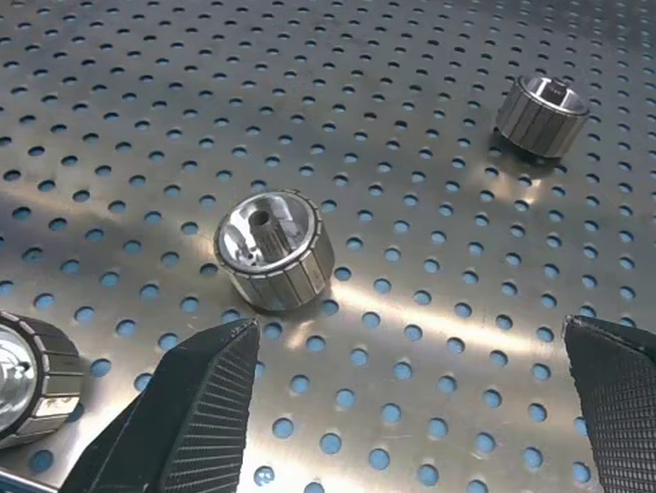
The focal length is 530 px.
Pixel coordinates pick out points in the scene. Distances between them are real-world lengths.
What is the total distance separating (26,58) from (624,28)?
361 millimetres

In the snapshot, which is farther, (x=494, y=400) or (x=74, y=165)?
(x=74, y=165)

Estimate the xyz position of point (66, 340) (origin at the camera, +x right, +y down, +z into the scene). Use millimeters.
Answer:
(-81, 29, 166)

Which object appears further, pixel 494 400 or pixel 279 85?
pixel 279 85

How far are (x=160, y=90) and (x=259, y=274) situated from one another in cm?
14.1

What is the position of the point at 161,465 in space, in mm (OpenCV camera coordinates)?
(-19, 26, 61)

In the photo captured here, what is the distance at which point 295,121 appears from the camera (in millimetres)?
270

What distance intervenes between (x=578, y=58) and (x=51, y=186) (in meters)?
0.30

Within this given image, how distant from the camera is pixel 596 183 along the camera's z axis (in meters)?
0.26

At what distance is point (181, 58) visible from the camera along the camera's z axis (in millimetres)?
292

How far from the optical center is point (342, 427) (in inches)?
6.78

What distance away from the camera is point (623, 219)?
0.803 feet

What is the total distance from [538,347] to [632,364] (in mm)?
124

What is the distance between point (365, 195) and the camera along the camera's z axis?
0.24 metres

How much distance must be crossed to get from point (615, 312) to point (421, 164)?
0.11m

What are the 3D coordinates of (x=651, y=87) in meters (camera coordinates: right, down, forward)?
(0.195, -0.096, 0.314)

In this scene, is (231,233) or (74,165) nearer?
(231,233)

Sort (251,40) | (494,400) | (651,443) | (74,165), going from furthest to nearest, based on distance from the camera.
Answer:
(251,40) > (74,165) > (494,400) > (651,443)

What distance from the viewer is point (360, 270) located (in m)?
0.21

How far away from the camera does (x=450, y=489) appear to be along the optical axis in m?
0.16

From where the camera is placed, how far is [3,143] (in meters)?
0.24

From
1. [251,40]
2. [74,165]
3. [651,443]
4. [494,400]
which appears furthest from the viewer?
[251,40]

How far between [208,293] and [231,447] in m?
0.12
